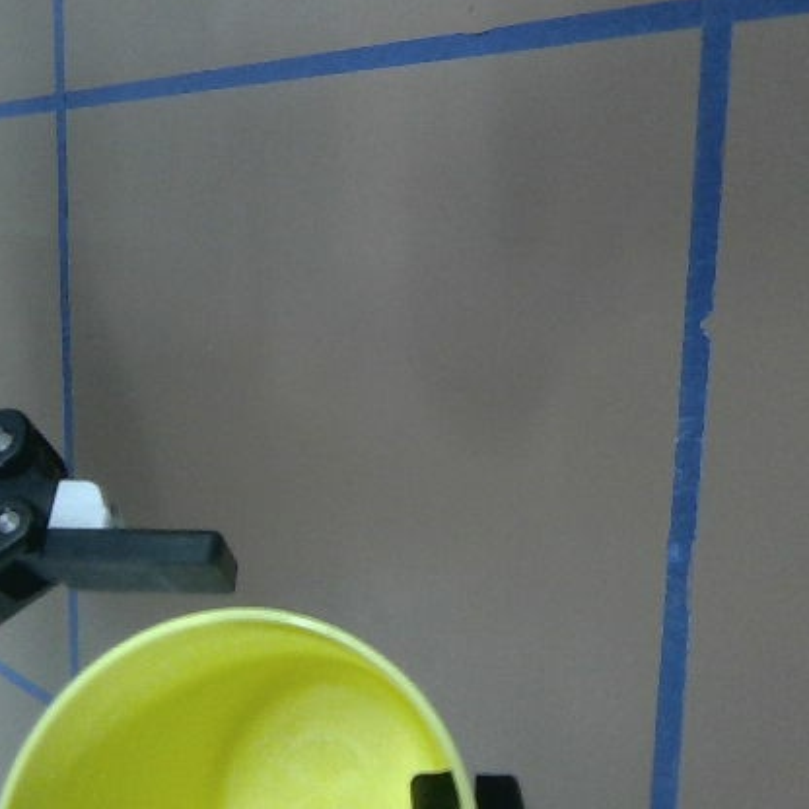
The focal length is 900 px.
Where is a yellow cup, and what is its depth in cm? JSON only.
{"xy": [226, 706], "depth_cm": 19.8}
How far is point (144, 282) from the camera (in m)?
0.51
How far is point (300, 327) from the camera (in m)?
0.43
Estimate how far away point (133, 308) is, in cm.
51.8
